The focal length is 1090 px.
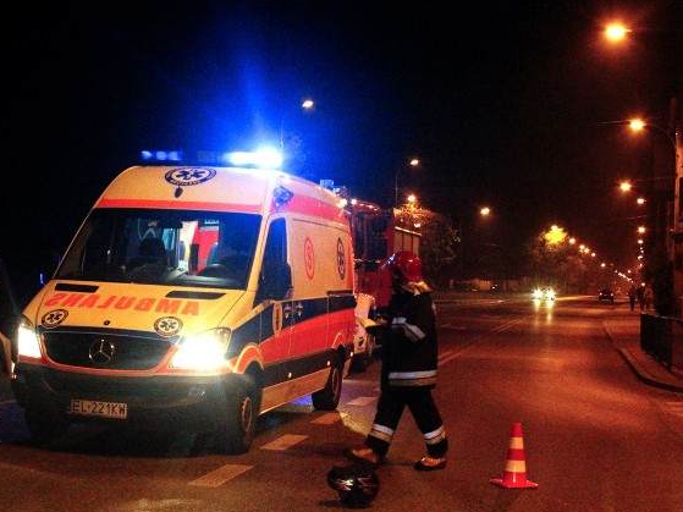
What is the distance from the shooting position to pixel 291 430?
11933 mm

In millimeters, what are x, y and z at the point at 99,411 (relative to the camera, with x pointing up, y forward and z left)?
(-1346, 9306, 2099)

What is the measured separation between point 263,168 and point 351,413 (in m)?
3.70

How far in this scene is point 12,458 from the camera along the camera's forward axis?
9362mm

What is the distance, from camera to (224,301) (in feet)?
32.1

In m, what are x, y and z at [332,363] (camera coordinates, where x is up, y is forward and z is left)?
(-1.34, 13.44, 0.11)

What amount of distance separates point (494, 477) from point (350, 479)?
210 centimetres

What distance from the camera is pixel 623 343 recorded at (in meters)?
32.6

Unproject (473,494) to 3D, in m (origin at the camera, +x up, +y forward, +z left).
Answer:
(-1.90, 8.63, -1.05)

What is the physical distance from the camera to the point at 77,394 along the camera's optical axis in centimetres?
937

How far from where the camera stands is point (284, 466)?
31.4 ft

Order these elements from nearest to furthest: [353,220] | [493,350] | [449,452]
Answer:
[449,452]
[353,220]
[493,350]

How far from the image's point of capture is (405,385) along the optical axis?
9360 millimetres

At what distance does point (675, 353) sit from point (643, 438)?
9394 millimetres

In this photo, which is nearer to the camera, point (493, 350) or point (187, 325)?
point (187, 325)

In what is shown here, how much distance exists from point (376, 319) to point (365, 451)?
132cm

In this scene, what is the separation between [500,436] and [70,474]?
5156 mm

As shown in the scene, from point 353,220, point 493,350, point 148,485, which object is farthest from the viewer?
point 493,350

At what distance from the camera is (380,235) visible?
23204 mm

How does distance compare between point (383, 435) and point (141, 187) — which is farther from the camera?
point (141, 187)

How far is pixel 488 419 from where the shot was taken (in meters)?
13.6

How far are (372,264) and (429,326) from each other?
1071 cm

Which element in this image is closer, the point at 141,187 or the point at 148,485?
the point at 148,485
